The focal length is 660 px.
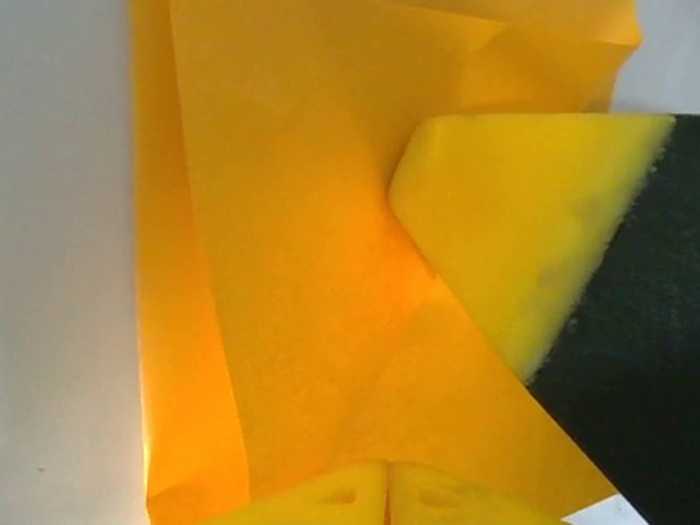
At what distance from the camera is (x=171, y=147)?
8.0 cm

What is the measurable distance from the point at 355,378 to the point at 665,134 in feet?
0.207

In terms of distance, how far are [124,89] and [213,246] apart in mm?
22

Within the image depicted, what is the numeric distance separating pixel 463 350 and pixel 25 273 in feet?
0.259

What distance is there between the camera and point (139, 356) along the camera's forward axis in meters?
0.086

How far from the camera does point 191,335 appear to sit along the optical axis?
9.0 centimetres

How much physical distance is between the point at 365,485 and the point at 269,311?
1.17 inches

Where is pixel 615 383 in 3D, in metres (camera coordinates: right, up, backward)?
(0.031, -0.014, -0.075)

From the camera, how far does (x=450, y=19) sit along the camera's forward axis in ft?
0.328

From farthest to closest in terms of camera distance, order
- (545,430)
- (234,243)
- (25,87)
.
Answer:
1. (545,430)
2. (234,243)
3. (25,87)

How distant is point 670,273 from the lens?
0.072 metres

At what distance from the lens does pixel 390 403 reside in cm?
11.9

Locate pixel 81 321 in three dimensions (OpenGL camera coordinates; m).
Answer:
(-0.032, -0.007, -0.080)

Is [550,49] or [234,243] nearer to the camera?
[234,243]

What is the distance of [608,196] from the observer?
73mm

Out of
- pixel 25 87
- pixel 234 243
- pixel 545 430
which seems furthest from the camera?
pixel 545 430

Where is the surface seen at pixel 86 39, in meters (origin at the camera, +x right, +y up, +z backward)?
(-0.028, 0.024, -0.071)

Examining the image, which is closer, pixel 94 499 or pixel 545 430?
pixel 94 499

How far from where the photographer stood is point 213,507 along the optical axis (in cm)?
10.1

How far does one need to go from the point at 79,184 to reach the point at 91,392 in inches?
1.05

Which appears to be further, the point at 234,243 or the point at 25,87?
the point at 234,243

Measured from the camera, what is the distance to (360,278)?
0.345 feet

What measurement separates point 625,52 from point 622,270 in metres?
0.074
